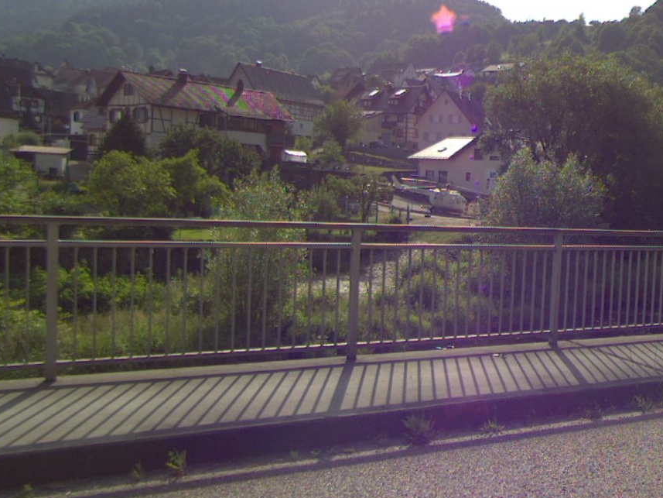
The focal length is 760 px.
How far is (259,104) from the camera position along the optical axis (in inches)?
3143

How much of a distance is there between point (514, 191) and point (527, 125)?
1584 cm

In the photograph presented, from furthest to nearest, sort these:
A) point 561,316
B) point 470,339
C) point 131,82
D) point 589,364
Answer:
point 131,82
point 561,316
point 470,339
point 589,364

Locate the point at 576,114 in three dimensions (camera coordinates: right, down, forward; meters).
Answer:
(18.25, -9.69, 54.61)

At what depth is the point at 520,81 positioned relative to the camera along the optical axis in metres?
58.8

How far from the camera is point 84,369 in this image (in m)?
26.1

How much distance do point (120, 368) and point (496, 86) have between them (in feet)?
142

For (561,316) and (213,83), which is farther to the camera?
(213,83)

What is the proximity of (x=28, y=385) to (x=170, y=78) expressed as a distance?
5590 centimetres

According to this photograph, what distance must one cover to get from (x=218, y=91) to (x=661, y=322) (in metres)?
73.6

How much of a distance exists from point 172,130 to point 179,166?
1849 centimetres

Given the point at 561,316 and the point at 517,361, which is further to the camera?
the point at 561,316

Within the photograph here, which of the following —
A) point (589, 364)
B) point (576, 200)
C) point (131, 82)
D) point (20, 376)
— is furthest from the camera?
point (131, 82)

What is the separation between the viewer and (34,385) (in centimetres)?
2469

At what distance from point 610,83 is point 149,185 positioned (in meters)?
33.1

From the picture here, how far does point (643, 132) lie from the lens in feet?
178

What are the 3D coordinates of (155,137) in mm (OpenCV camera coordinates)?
(-13426, -8530, 64079)

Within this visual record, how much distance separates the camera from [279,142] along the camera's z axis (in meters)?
81.7

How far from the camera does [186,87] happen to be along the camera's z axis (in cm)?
7643

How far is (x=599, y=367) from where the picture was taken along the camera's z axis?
6.36m

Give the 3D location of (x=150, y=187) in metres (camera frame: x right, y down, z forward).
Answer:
(-9.05, -3.07, 41.87)

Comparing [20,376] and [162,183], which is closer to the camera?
[20,376]

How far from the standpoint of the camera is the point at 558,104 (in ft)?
188
